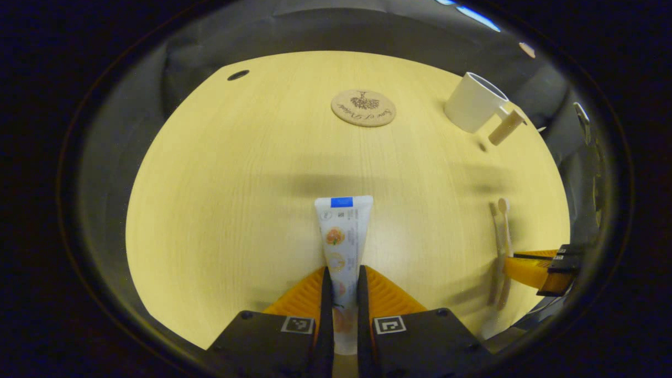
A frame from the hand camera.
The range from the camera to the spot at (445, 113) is 24.6 centimetres.
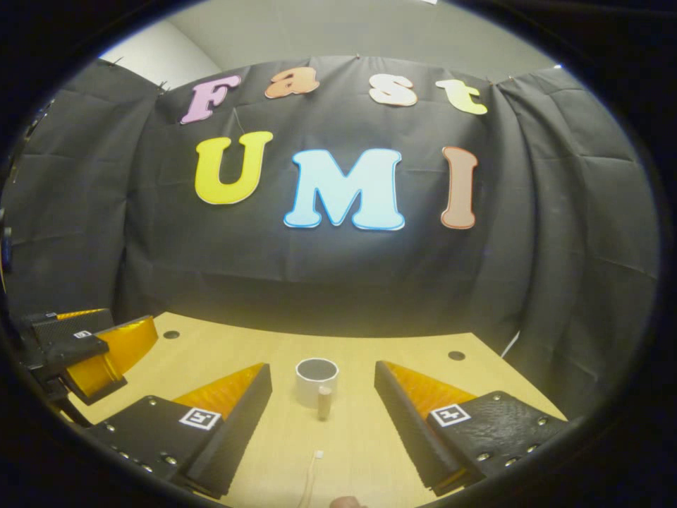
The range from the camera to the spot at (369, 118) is 69.0 centimetres.
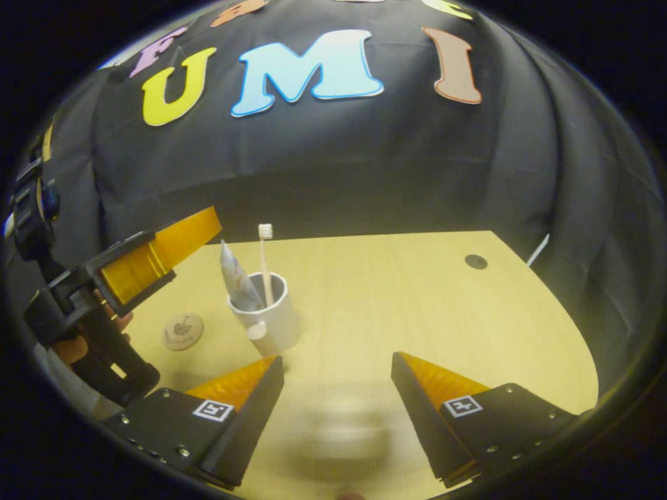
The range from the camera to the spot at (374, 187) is 49.9 centimetres.
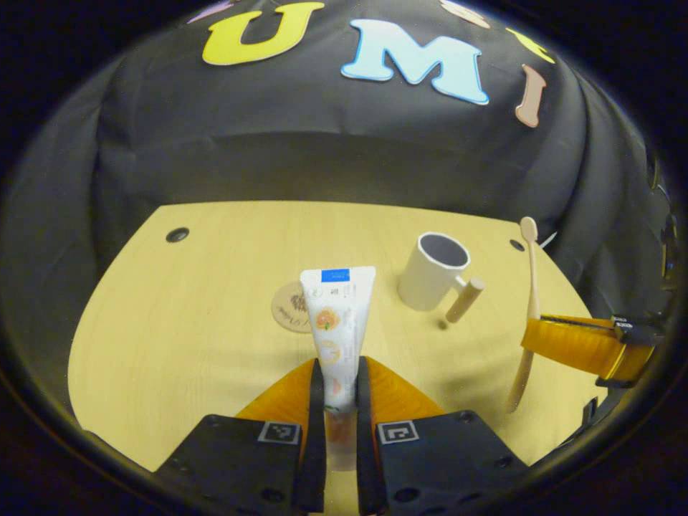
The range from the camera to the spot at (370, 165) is 55.4 centimetres.
